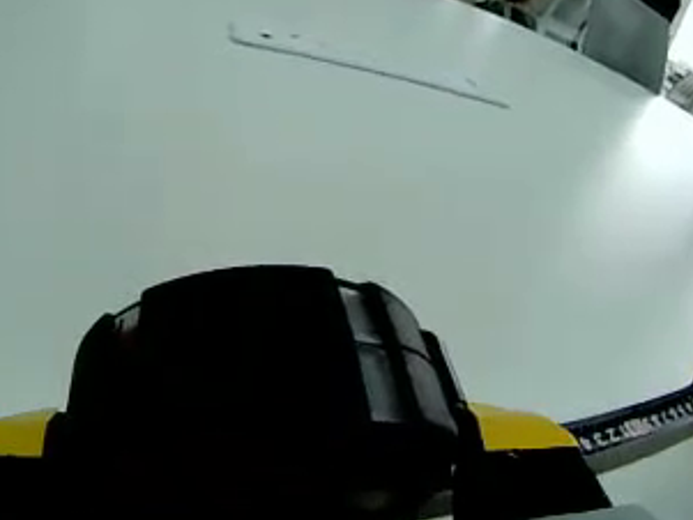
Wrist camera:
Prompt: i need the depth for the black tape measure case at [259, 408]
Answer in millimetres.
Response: 69

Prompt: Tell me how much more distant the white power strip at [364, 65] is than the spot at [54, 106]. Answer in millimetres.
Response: 199

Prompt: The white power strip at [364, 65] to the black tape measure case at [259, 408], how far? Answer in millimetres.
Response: 410

